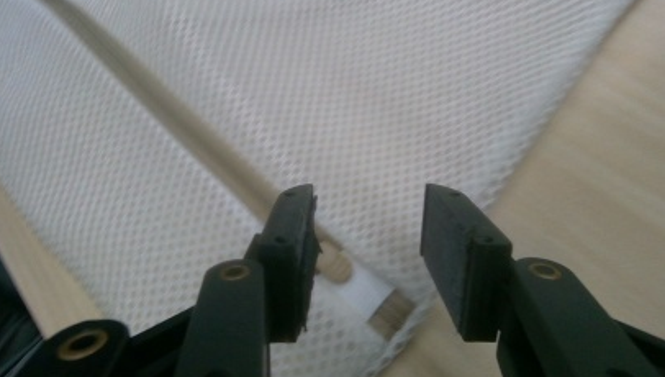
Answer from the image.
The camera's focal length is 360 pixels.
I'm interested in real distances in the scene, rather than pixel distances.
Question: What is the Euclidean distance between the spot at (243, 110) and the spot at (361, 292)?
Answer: About 104 mm.

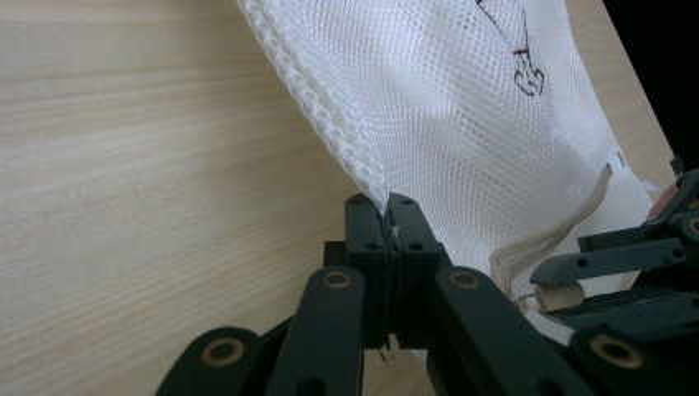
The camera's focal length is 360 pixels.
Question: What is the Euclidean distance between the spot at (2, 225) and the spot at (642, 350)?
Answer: About 148 mm.

